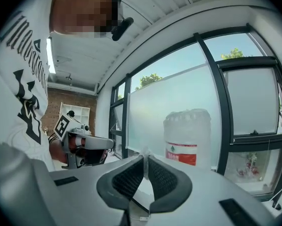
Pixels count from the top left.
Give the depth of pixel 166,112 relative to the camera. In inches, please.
Around 41.2 inches.
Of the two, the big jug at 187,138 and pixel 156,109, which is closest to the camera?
The big jug at 187,138 is nearer the lens.
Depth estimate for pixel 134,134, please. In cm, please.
It's 153.5 centimetres away.
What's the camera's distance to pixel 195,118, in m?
About 0.288 metres.
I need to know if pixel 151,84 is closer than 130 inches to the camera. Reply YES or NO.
YES
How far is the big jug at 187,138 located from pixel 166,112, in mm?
Roughly 786 millimetres in a straight line.
